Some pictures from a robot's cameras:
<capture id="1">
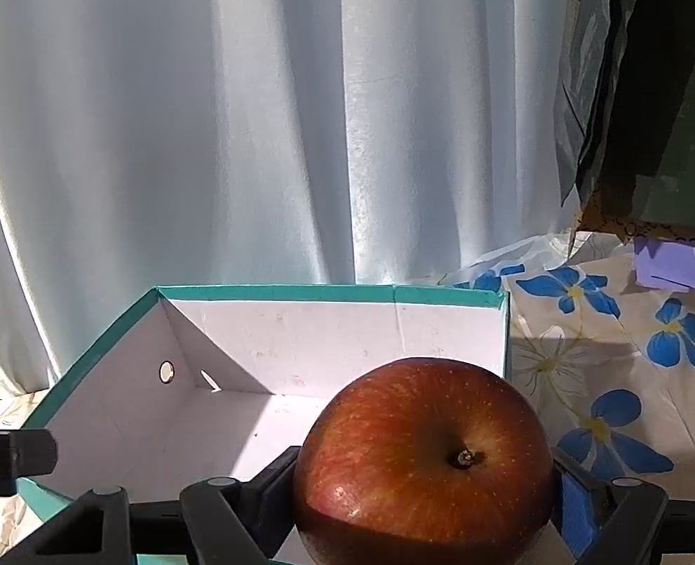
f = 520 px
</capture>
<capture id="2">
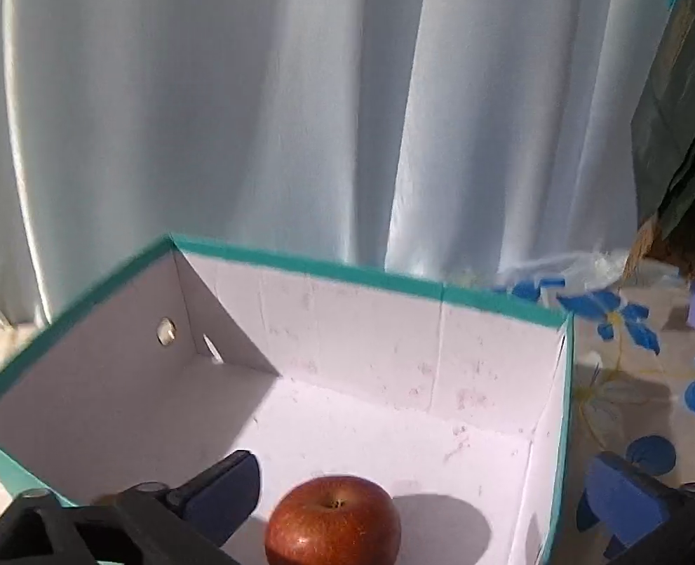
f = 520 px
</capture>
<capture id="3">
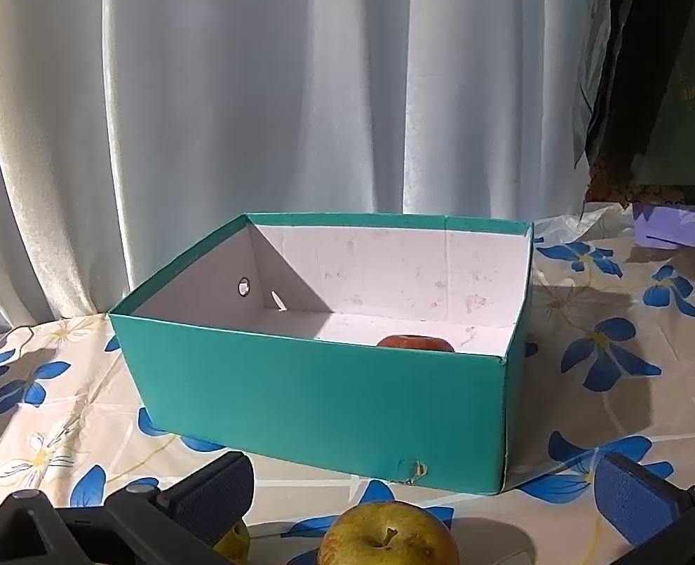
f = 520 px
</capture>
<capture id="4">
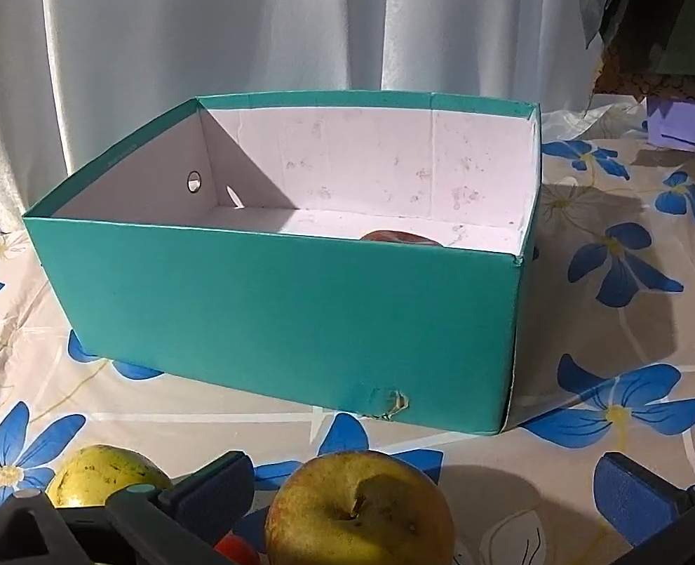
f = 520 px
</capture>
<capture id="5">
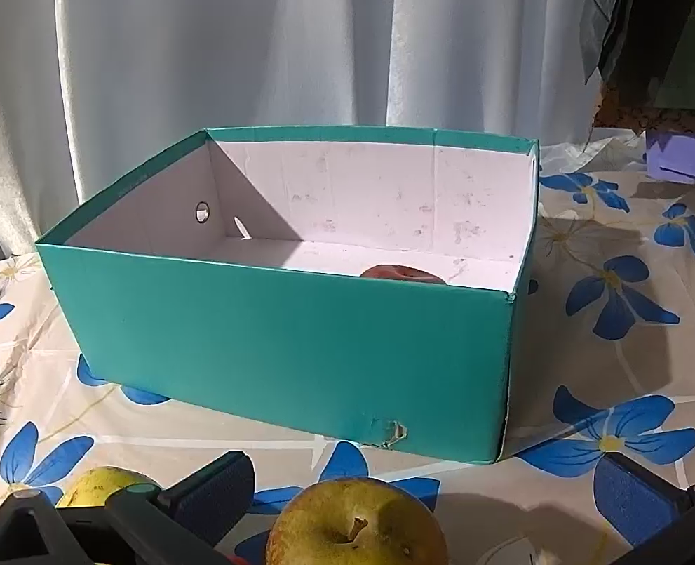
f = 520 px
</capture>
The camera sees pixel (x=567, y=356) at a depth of 31.2 centimetres.
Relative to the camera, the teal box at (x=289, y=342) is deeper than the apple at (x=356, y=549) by 8.0 centimetres.
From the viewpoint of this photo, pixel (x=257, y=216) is 47.3 centimetres away.
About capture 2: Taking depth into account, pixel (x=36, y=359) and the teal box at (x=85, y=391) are 5.3 centimetres apart.
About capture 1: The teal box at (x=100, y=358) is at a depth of 36.2 centimetres.
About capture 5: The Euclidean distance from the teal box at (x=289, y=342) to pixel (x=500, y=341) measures 9.8 centimetres.
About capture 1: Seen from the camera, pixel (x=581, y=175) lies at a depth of 32.2 centimetres.
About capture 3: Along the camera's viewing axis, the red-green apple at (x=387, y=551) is 21.9 centimetres out.
